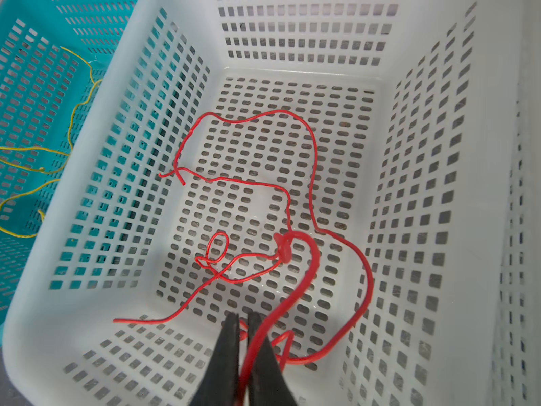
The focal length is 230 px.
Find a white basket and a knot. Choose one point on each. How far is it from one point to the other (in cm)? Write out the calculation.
White basket: at (399, 78), depth ≈ 20.8 cm
Knot: at (284, 251), depth ≈ 21.3 cm
Difference across the image ≈ 18.2 cm
Depth difference = 21.3 - 20.8 = 0.5 cm
Distance = √(difference across the image² + depth difference²) = √(18.2² + 0.5²) = 18.2 cm
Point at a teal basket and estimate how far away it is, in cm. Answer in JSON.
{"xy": [23, 85], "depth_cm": 32.1}
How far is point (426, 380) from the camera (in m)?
0.104
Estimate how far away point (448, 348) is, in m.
0.098
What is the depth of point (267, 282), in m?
0.217
